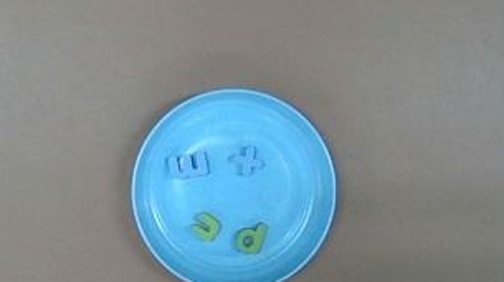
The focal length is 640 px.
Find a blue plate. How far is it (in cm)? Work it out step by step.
Pixel: (237, 192)
Edges: (131, 191), (336, 191)
Size in pixels = 336 - 131 = 205 px
Real size ≈ 20.1 cm
Depth = focal length · real size / size in pixels = 640 · 20.1 / 205 = 62.8 cm
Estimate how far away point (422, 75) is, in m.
0.657
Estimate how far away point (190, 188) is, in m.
0.644
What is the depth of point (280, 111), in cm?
63.4
